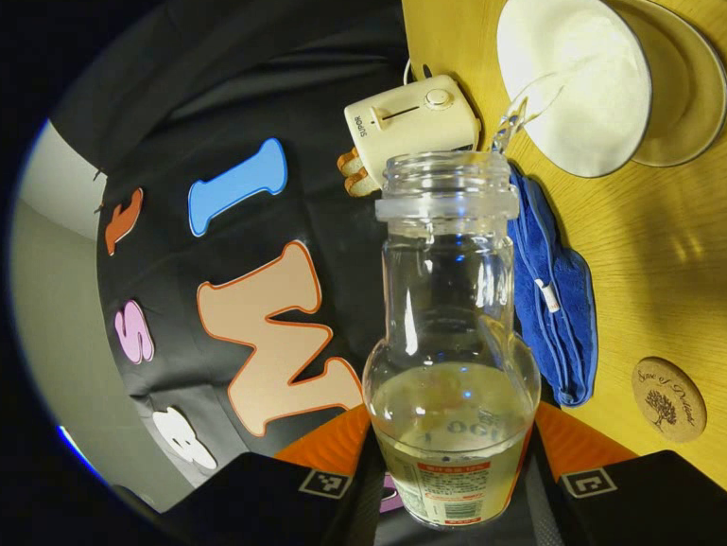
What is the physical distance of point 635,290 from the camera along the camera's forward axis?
13.9cm

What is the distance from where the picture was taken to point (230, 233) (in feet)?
1.904

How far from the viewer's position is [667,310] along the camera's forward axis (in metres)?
0.107

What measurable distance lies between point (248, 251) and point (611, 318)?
1.909 feet

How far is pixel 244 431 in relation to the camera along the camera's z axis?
0.550 m

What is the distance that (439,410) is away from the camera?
78 mm

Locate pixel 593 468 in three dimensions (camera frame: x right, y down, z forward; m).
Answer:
(0.062, 0.070, 0.053)

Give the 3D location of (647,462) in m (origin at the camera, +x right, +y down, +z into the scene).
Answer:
(0.075, 0.066, 0.041)

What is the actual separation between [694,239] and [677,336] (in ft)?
0.243

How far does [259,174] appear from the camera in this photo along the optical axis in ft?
1.852

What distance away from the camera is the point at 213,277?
581mm

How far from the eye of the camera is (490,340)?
0.262ft

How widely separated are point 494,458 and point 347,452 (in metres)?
0.050

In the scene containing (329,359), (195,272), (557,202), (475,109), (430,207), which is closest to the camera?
(430,207)

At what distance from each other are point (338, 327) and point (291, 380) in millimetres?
147

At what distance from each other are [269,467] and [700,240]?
0.667 feet

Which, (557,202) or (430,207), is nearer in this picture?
(430,207)

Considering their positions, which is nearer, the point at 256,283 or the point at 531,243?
the point at 531,243

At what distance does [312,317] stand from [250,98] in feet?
1.634

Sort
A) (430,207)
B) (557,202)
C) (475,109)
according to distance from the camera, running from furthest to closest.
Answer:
(475,109) > (557,202) > (430,207)

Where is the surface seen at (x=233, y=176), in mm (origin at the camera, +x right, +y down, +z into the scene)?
(-291, -224, 579)

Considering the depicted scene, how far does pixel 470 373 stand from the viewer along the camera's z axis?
0.258 feet
